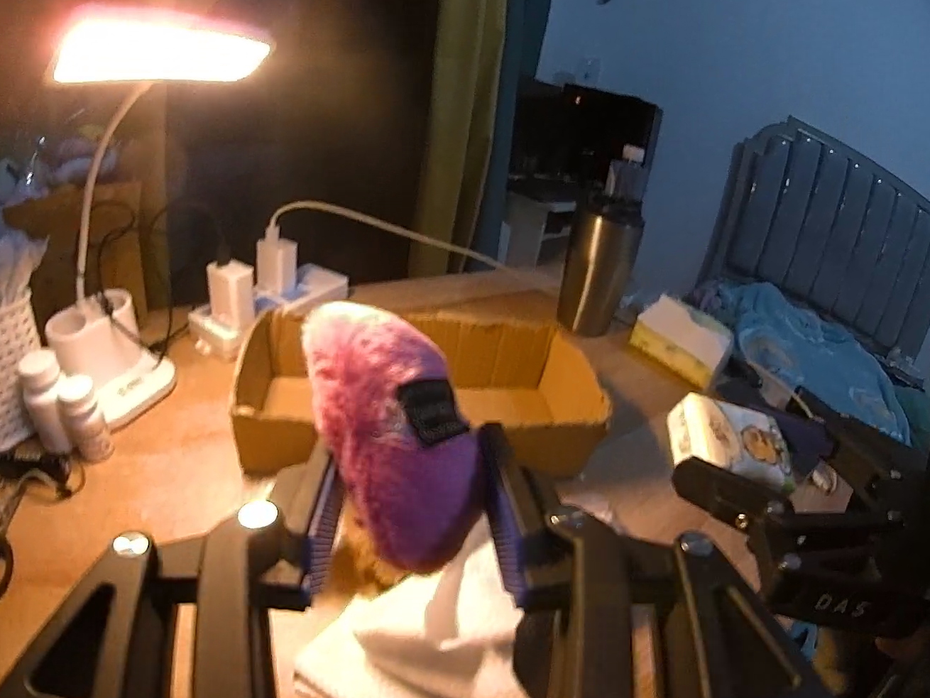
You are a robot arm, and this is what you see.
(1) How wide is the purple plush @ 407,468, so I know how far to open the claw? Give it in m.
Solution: 0.03 m
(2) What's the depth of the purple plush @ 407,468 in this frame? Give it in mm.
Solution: 88 mm
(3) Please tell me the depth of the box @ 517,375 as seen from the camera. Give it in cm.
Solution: 40 cm
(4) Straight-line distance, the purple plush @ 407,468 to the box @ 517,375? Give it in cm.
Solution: 32 cm
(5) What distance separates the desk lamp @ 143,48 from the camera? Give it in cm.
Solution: 15 cm
